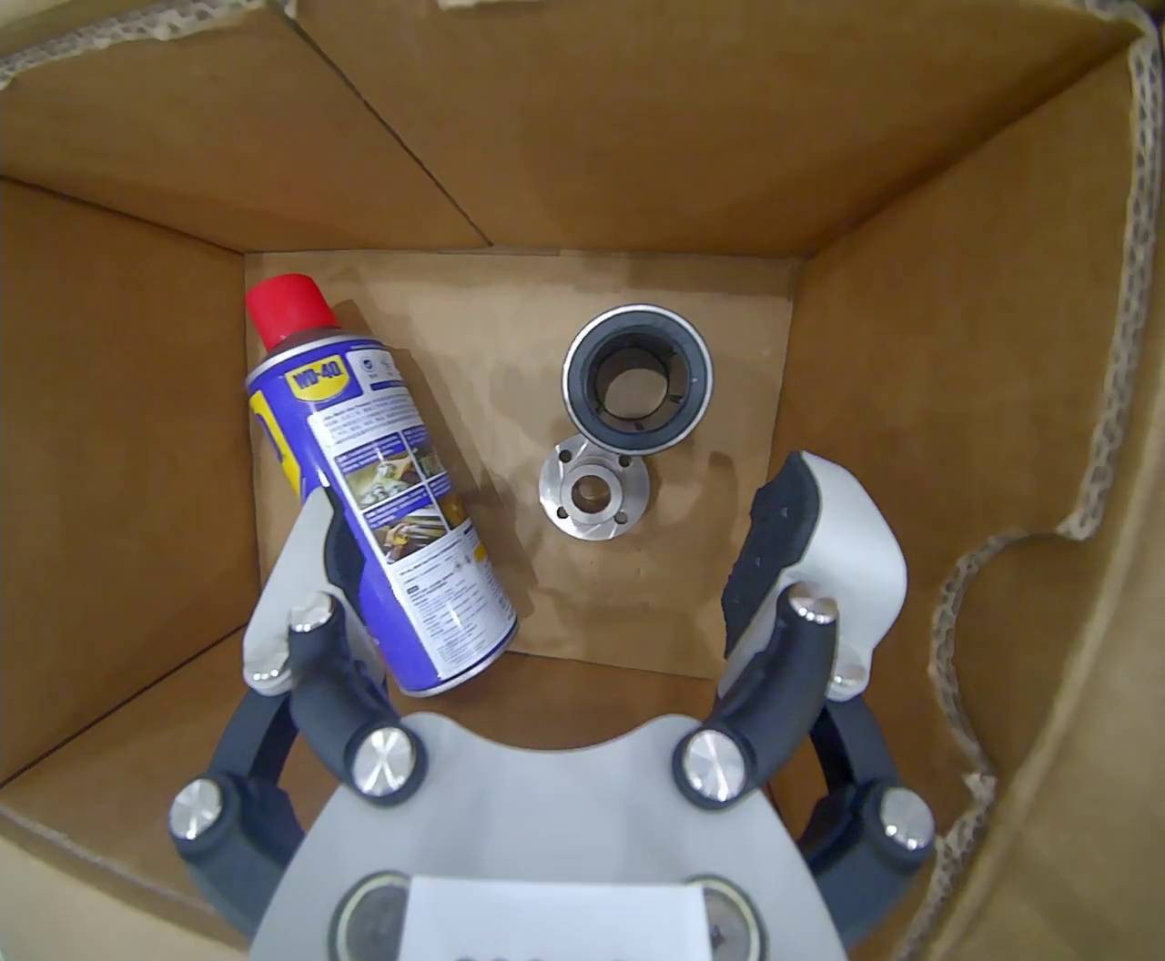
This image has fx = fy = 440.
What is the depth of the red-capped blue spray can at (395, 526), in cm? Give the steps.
Actual size ≈ 19.2 cm
Edge pixels: (268, 278), (472, 677)
Size in pixels = sqrt((472 - 268)^2 + (677 - 278)^2) = 448 px
Depth = focal length * actual size / size in pixels = 440 * 19.2 / 448 = 18.9 cm
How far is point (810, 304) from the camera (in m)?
0.18
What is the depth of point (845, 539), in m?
0.08
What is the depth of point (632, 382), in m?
0.21
